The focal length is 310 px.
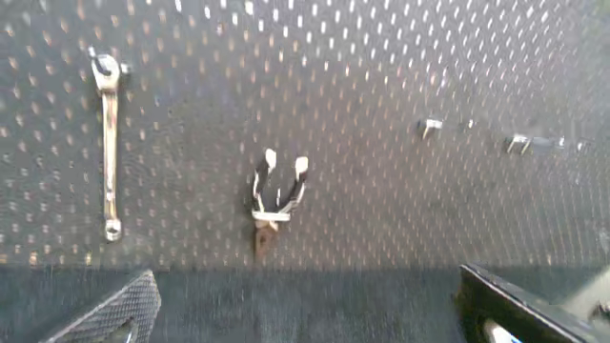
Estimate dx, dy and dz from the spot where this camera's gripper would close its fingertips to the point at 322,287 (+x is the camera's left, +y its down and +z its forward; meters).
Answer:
(-0.033, 0.122, 0.326)

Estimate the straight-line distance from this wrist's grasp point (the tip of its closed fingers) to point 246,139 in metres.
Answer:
0.268

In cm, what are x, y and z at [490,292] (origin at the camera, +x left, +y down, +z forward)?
(-5.0, 3.2, 8.0)

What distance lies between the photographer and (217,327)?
33.3cm

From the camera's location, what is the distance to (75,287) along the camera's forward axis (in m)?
0.335

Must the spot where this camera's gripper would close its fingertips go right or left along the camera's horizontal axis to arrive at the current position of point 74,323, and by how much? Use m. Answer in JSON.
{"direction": "left", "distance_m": 0.050}

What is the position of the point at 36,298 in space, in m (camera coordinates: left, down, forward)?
(0.269, 0.130, 0.315)

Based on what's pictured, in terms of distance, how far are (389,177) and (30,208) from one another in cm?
41.6

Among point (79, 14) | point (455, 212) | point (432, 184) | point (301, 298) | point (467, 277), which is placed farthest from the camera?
point (455, 212)

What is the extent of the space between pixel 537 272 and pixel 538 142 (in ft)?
0.934

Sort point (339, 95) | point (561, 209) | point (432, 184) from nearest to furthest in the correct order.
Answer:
point (339, 95), point (432, 184), point (561, 209)

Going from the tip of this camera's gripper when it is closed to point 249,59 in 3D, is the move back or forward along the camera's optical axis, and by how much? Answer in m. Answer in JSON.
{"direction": "forward", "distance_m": 0.219}

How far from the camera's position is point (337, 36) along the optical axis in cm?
32.6

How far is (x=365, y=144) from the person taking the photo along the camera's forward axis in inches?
15.29

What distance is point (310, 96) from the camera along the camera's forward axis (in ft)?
1.132

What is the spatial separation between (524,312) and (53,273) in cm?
43.3

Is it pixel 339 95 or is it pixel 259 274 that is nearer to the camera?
pixel 339 95

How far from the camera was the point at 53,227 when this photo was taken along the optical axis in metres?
0.332

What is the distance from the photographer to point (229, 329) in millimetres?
335

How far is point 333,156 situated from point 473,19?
229 mm

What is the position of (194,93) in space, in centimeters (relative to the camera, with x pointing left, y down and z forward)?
(10.6, -8.1, 31.7)

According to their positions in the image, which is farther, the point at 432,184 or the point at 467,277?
the point at 432,184

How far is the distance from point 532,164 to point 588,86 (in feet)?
0.427

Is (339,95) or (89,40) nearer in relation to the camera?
(89,40)

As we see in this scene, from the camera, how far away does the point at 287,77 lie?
0.331 meters

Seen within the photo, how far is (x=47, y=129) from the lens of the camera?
0.295 m

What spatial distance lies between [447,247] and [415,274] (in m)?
0.072
